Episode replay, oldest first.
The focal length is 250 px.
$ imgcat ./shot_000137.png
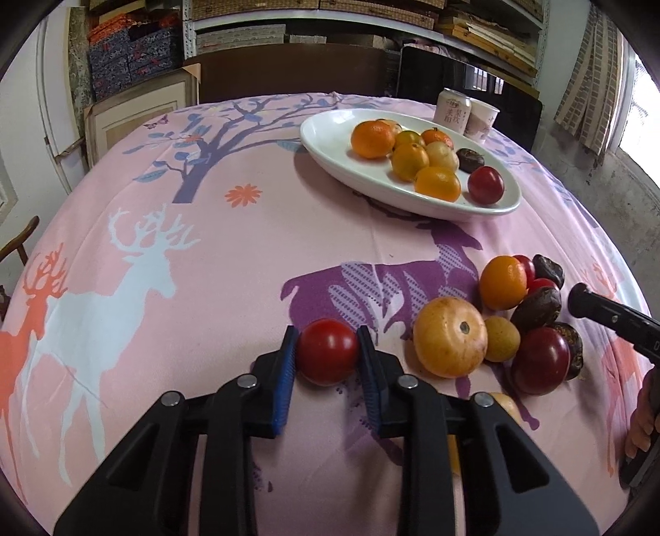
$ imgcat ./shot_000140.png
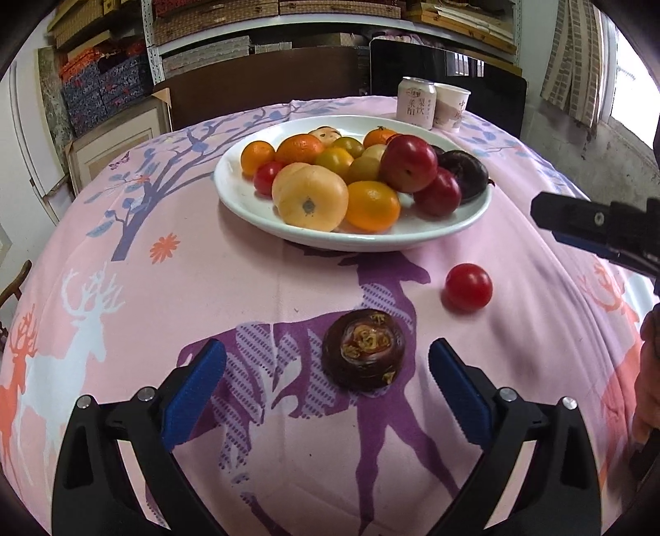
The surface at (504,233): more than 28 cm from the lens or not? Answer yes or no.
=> No
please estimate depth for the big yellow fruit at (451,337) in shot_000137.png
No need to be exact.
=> 11 cm
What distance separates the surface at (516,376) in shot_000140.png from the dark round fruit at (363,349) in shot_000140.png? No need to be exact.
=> 10 cm
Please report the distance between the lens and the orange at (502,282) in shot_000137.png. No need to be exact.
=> 13 cm
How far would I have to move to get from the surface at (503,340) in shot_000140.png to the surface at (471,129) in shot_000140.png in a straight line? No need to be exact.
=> 43 cm
